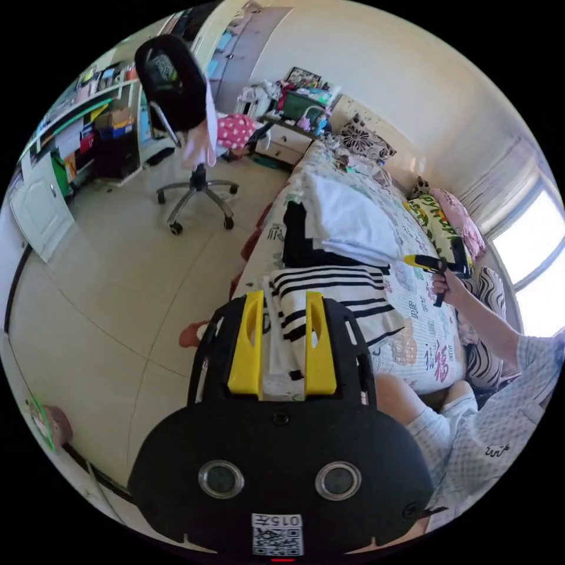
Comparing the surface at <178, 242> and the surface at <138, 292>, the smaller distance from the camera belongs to the surface at <138, 292>.
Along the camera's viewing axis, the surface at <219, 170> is one hundred thirty-five centimetres out.
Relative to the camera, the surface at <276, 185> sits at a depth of one hundred fifty-one centimetres.
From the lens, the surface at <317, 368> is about seven centimetres away.
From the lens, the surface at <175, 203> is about one hundred two centimetres away.
